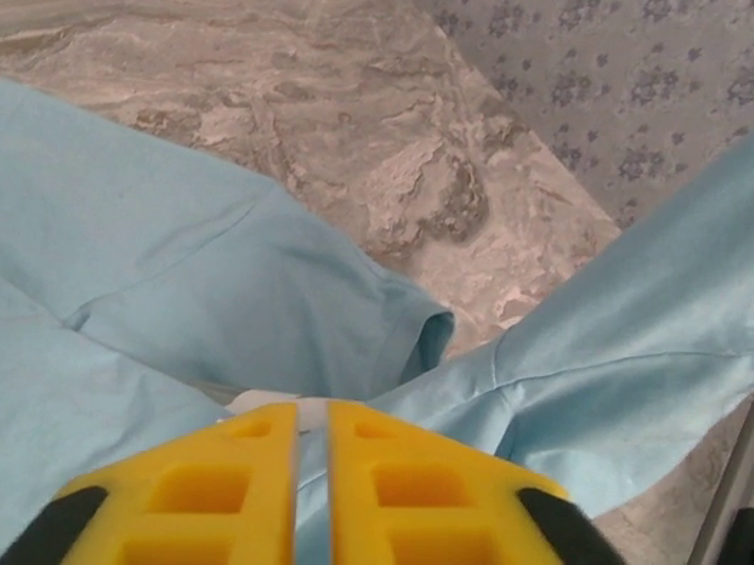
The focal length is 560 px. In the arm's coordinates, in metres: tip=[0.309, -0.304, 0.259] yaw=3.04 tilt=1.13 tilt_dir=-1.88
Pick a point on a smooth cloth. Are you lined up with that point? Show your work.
Smooth cloth: pixel (77, 263)
Spot straight below the gripper: (117, 563)
Offset right in the image ≈ -0.053 m
Offset up in the image ≈ 0.149 m
Image right, in the arm's axes = (cos(yaw), sin(yaw)) = (cos(3.04), sin(3.04)) = (-0.995, 0.101)
Image up, in the arm's axes = (-sin(yaw), cos(yaw)) = (-0.101, -0.995)
Move = offset right × image right + offset up × image up = -0.053 × (-0.995, 0.101) + 0.149 × (-0.101, -0.995) = (0.038, -0.154) m
Target = tip + move = (0.309, -0.304) + (0.038, -0.154) = (0.347, -0.458) m
Length of the move = √(0.038² + (-0.154)²) = 0.159 m
Lined up (within 0.02 m)? 0.159 ≥ 0.02, so no
